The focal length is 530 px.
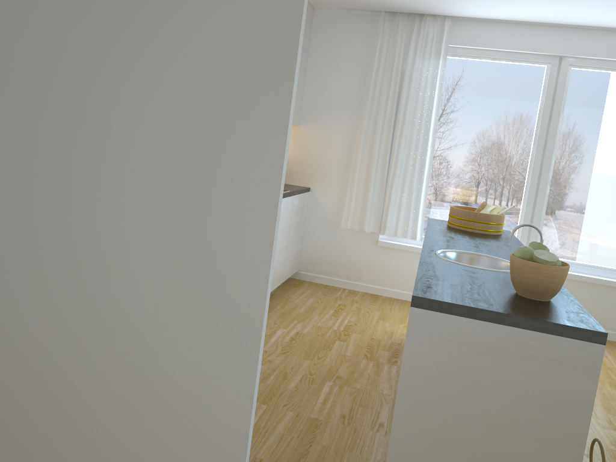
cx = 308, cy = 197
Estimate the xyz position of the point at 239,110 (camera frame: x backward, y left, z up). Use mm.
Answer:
(-936, 120, 152)

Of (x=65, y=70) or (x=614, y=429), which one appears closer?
(x=65, y=70)

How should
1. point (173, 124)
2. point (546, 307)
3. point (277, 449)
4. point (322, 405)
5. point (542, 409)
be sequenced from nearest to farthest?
point (173, 124), point (542, 409), point (546, 307), point (277, 449), point (322, 405)

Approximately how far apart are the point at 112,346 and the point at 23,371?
0.22 metres

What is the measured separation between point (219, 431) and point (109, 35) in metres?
0.76

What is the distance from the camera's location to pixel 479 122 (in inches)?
198

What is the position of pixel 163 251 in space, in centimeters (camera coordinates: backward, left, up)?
(-99, 27, -10)

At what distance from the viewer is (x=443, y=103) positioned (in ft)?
16.7

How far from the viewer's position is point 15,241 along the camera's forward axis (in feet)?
3.51

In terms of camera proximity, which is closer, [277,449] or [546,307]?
[546,307]

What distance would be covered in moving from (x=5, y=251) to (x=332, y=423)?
2097 mm

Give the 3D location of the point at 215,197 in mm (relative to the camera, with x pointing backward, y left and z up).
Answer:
(-959, 167, 1)

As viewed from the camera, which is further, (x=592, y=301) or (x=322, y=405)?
(x=592, y=301)

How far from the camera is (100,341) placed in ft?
3.41

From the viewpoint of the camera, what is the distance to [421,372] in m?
1.79

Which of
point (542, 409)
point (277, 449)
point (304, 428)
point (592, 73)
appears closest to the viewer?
point (542, 409)

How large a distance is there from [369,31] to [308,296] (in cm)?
259

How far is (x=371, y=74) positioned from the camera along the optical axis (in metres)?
5.07

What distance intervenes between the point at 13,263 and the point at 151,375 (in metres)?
0.37

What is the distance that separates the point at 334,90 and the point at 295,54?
14.5 ft

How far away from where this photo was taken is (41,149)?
1.04 metres

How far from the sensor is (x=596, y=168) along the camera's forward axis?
4810 mm

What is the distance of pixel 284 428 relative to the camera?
8.60ft
